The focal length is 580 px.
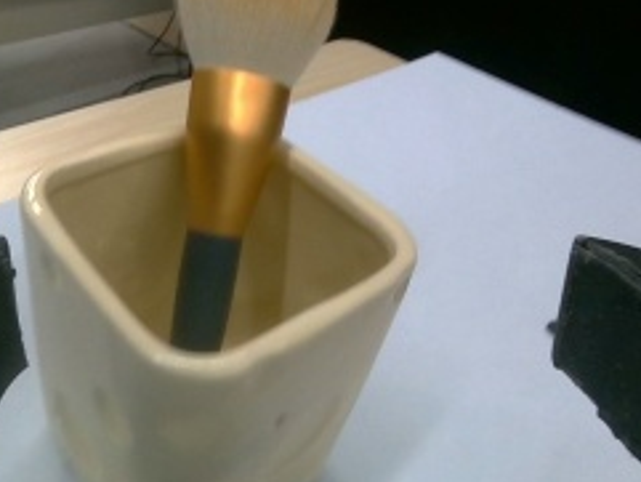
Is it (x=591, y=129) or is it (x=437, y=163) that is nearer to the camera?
(x=437, y=163)

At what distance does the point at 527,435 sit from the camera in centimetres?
25.5

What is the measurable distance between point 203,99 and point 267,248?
0.058 m

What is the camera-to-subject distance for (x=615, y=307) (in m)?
0.086

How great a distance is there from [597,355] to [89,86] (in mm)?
1850

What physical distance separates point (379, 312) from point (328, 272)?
33 mm

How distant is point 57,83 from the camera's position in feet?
5.353

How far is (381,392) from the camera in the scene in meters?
0.252

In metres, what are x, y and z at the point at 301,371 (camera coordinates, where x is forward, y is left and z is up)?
(0.128, 0.004, -0.028)

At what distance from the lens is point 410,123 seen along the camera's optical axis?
0.456 metres

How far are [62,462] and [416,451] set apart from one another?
0.133 meters

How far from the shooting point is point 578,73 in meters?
0.892

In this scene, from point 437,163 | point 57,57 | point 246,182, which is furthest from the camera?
point 57,57

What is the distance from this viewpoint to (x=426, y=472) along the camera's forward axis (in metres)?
0.229

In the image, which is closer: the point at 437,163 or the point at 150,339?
the point at 150,339

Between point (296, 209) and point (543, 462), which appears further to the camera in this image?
point (543, 462)

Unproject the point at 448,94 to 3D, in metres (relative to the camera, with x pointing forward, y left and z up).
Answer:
(0.512, -0.107, 0.126)

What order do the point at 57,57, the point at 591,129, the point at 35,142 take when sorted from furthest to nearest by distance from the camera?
the point at 57,57, the point at 591,129, the point at 35,142

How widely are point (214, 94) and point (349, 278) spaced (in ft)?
0.212

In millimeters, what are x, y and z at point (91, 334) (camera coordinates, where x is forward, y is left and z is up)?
(120, 49, -20)

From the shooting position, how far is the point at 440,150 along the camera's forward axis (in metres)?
0.433

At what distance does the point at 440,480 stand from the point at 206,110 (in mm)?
163

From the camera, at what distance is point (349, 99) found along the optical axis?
467 mm
